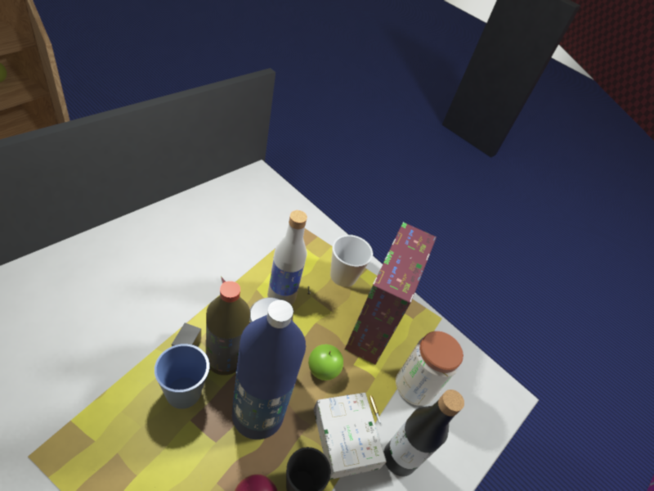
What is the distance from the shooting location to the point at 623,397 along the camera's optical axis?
1.984 m

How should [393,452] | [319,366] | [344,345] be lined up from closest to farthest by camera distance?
[393,452] → [319,366] → [344,345]

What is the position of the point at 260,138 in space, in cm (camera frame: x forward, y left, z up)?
(118.3, 17.0, 27.2)

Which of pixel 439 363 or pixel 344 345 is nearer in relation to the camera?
pixel 439 363

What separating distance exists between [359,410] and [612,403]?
5.518ft

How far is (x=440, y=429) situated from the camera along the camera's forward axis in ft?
2.127

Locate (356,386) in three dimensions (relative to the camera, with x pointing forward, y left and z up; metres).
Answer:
(0.856, -0.055, -0.260)

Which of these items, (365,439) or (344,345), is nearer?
(365,439)

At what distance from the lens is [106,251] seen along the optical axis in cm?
94.8

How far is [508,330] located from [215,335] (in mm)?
1717

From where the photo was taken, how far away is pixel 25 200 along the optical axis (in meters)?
0.830

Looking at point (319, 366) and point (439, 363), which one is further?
point (319, 366)

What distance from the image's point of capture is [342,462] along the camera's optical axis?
72.4cm

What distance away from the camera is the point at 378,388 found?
862mm

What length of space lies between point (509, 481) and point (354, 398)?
3.891 ft

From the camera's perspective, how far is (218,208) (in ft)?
3.583

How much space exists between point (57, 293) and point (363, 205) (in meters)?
1.788

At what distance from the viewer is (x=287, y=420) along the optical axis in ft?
2.591

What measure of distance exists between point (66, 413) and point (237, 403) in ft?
0.906

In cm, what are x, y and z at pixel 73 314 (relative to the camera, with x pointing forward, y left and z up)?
(84.3, 45.9, -12.5)

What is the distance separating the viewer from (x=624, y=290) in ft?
8.004

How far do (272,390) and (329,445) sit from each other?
0.183 m

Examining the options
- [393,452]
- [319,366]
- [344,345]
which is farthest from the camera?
[344,345]
